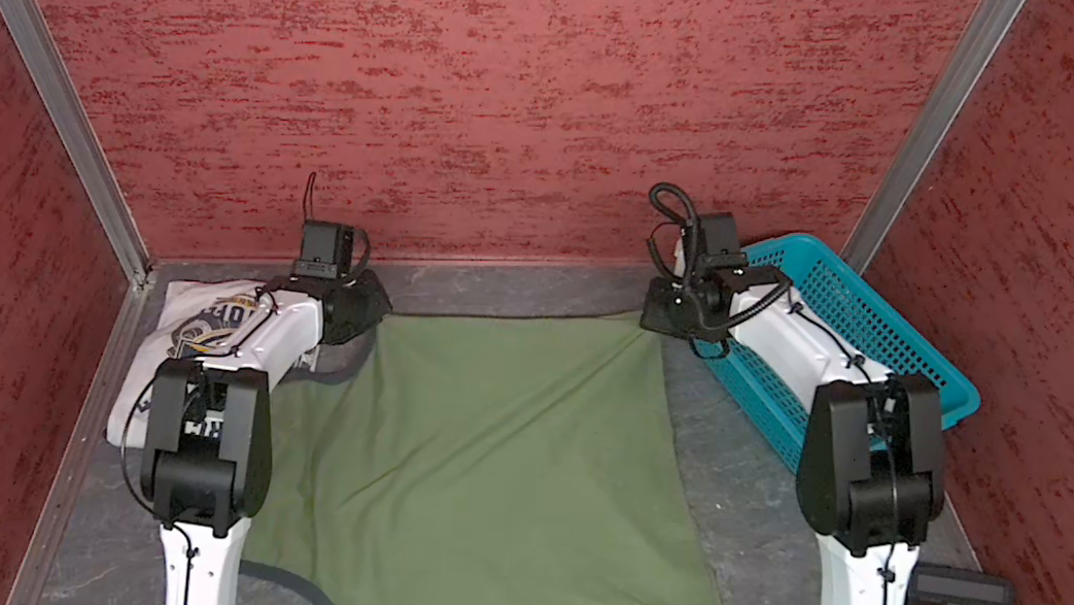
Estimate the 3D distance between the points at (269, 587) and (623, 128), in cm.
77.8
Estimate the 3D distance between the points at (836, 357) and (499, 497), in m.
0.471
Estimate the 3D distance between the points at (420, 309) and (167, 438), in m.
0.612
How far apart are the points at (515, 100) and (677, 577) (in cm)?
65.9
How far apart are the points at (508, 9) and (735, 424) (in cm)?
64.2
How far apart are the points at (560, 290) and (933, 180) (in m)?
0.559
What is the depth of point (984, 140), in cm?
97.7
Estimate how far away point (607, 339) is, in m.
1.052
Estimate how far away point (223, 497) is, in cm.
61.1
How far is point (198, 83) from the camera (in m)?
1.014
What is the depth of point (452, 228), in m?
1.219
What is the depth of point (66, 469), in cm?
104.6
